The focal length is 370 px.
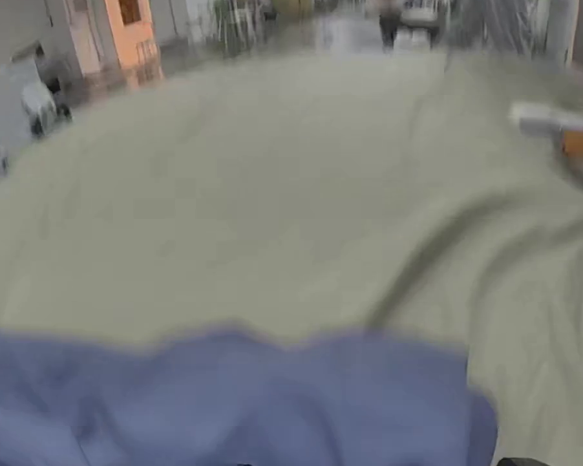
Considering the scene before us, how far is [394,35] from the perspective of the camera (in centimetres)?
352.0

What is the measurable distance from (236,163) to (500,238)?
0.33m

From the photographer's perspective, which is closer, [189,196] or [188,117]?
[189,196]

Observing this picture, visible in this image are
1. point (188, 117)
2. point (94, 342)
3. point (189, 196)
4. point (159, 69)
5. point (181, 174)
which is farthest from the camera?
point (159, 69)

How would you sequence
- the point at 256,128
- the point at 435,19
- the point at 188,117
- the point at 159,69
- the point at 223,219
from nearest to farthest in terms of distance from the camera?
the point at 223,219 → the point at 256,128 → the point at 188,117 → the point at 435,19 → the point at 159,69

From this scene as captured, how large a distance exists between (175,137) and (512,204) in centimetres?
53.1

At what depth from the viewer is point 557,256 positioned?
0.25 meters

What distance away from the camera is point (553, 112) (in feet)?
1.47

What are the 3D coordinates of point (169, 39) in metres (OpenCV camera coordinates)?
(-2.472, -3.708, 6.402)

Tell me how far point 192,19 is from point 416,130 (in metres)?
7.21

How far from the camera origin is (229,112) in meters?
0.67

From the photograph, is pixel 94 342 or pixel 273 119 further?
pixel 273 119

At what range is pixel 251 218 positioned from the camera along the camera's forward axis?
36.9 centimetres

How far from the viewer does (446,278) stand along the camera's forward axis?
25.6 centimetres

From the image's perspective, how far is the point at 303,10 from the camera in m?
6.39

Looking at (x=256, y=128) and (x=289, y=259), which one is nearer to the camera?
(x=289, y=259)

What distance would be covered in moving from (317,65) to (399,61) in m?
0.20

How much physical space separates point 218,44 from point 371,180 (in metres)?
6.35

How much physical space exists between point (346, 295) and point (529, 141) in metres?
0.35

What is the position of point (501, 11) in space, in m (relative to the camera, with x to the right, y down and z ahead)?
(2.347, -2.933, 3.609)

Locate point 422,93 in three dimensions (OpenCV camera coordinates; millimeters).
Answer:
(214, -252, 594)

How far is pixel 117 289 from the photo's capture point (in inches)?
12.98

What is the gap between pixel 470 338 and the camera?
212 millimetres
